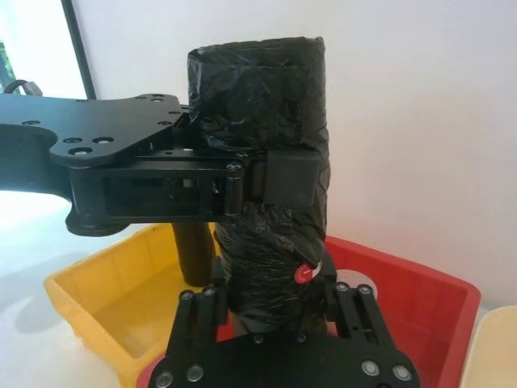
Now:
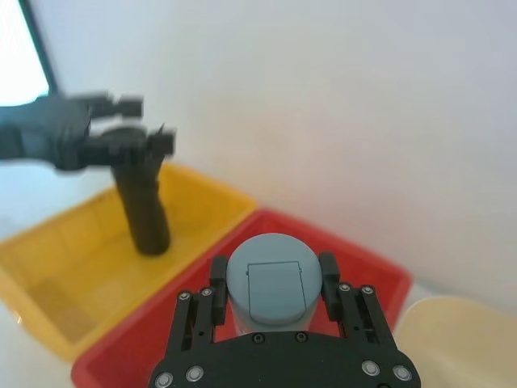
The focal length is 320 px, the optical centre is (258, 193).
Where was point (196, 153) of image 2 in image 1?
hidden
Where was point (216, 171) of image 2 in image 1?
hidden
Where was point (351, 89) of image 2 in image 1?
[390, 110]
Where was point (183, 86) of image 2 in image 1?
hidden
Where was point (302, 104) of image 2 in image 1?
[342, 130]
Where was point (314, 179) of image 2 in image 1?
[358, 202]
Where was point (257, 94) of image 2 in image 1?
hidden
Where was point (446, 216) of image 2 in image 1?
[505, 228]
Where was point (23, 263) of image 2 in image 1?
[82, 291]
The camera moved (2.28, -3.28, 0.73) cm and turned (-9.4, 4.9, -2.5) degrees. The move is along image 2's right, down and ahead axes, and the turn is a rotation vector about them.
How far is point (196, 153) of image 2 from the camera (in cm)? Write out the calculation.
In image 1: hidden, so can't triangulate
Depth: about 52.4 cm
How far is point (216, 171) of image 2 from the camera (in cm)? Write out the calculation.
In image 1: hidden, so can't triangulate
Depth: about 51.5 cm
